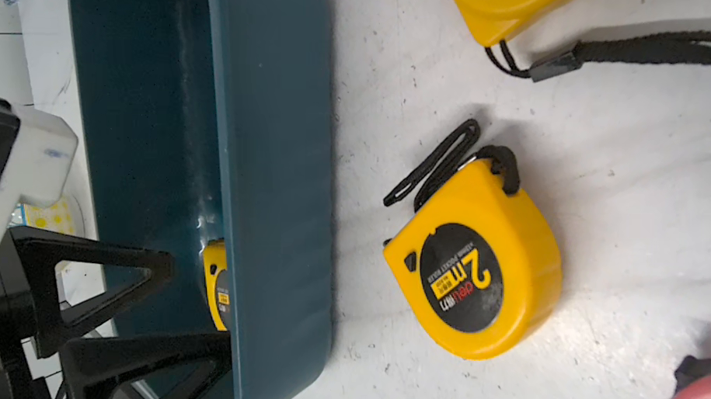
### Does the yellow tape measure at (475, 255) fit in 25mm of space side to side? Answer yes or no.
no

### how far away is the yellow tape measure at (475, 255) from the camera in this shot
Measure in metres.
0.172m.

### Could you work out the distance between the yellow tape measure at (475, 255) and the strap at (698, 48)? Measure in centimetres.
Somewhere around 8.3cm.

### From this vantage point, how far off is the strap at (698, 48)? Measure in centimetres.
Maybe 13.5cm.

